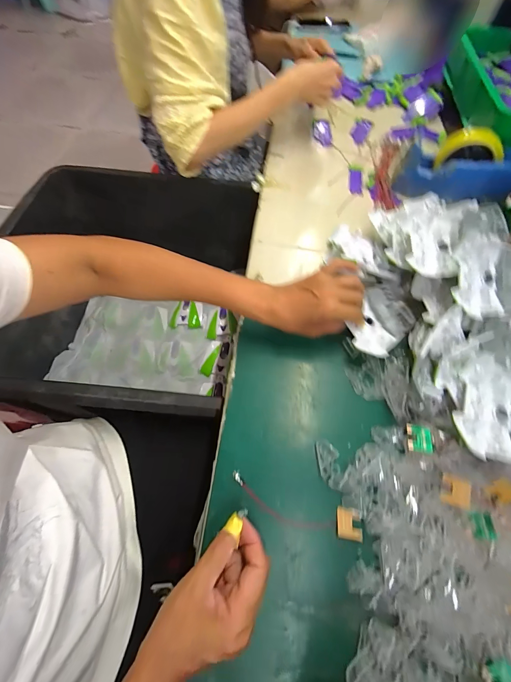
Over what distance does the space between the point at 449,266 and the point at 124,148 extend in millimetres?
2246

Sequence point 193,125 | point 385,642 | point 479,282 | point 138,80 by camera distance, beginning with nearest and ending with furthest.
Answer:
point 385,642 → point 479,282 → point 193,125 → point 138,80

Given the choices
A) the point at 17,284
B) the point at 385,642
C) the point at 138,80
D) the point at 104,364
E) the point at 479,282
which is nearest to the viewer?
the point at 17,284

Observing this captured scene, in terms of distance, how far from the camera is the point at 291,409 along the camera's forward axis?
39.5 cm

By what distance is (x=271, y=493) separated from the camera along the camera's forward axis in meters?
0.359

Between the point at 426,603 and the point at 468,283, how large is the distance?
33.7 centimetres

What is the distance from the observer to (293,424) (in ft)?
1.269

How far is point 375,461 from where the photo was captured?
0.353m

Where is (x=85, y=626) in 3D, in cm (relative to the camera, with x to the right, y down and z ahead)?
(-17.7, 29.5, 36.8)

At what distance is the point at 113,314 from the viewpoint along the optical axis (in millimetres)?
823

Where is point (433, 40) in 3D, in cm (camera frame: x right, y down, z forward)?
(46.2, -77.8, 64.2)

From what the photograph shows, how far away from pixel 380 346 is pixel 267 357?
0.500 feet

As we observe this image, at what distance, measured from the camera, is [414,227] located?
375 mm

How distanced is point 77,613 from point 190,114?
0.660 m

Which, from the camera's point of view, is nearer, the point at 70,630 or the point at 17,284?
the point at 17,284

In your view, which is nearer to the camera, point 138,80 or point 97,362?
point 138,80

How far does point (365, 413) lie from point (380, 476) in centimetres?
7.2

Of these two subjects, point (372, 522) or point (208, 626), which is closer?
point (208, 626)

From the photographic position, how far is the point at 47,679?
0.342 meters

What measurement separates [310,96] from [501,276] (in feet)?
1.544

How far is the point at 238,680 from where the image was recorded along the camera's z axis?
0.974 ft

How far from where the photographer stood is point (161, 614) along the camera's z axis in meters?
0.277

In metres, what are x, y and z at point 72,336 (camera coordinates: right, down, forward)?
(-0.467, -0.022, 0.797)
